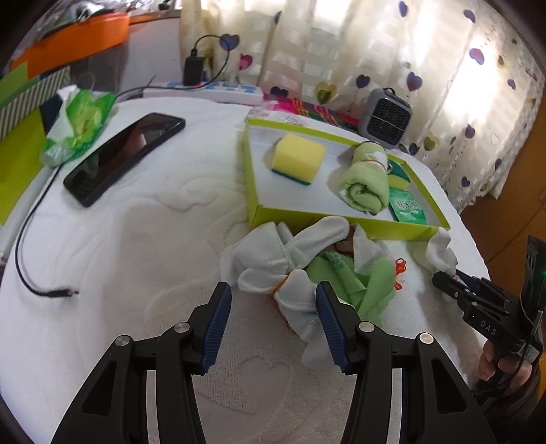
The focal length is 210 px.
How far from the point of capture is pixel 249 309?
0.445 feet

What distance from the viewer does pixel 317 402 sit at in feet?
0.341

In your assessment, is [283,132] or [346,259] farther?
[283,132]

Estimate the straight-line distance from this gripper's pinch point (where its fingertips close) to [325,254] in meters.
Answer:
0.051

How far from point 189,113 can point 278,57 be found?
0.276 metres

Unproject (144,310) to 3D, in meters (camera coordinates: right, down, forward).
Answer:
(-0.085, 0.052, 0.114)

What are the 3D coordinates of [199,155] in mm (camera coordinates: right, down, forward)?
(-81, -85, 214)

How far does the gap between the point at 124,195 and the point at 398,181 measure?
0.345 metres

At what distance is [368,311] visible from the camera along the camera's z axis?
0.130 meters

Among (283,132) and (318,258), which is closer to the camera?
(318,258)

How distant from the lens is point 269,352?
0.121 metres

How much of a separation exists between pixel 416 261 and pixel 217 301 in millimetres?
230

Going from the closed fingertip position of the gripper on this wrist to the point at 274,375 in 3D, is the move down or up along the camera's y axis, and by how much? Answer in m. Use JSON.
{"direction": "down", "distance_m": 0.057}

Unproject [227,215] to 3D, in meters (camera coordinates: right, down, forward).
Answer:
(-0.038, -0.014, 0.178)

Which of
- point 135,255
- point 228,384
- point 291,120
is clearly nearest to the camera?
point 228,384

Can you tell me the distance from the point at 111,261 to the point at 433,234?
349 millimetres

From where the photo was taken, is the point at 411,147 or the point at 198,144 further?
the point at 411,147

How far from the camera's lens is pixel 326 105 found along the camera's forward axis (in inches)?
19.11

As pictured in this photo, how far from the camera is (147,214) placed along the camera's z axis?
0.157m

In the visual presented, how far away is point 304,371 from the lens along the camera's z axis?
0.385 feet

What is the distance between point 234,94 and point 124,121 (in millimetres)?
222

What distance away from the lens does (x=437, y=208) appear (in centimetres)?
24.4

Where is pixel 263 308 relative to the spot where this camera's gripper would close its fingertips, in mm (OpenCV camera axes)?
(-5, 18, 8)

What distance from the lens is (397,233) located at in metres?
0.199

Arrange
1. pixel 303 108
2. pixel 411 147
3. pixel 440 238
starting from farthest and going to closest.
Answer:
1. pixel 411 147
2. pixel 303 108
3. pixel 440 238

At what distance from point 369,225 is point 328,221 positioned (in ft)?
0.198

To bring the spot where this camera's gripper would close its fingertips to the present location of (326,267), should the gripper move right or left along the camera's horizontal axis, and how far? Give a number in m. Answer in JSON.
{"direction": "right", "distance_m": 0.040}
